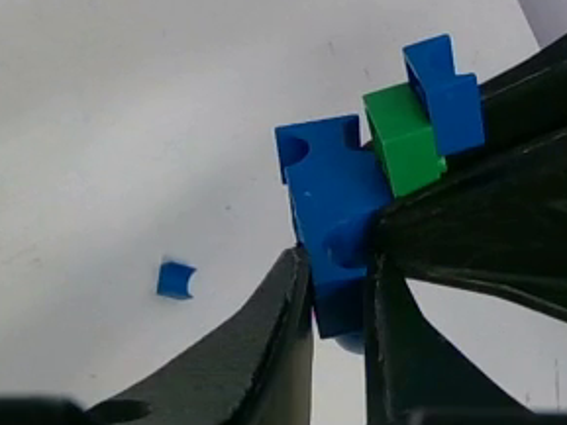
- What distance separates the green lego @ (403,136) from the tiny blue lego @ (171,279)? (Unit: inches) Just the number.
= 10.8
